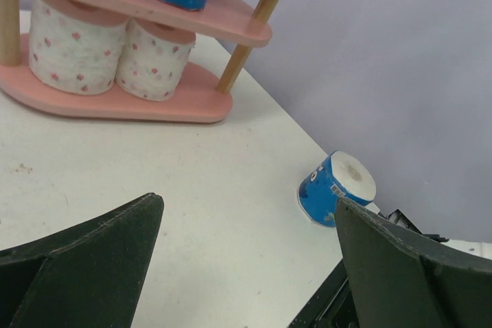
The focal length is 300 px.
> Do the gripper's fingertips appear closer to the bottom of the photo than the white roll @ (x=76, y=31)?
Yes.
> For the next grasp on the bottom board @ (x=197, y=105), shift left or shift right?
The answer is left.
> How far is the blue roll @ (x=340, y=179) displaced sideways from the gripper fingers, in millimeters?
Close to 143 mm to the right.
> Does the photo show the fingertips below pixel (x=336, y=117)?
Yes.
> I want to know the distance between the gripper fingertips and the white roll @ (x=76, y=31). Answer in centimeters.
roughly 36 cm
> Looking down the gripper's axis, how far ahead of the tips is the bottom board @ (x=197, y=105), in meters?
The bottom board @ (x=197, y=105) is 0.36 m ahead.
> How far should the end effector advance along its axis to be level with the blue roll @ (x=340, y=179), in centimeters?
Around 22 cm forward.
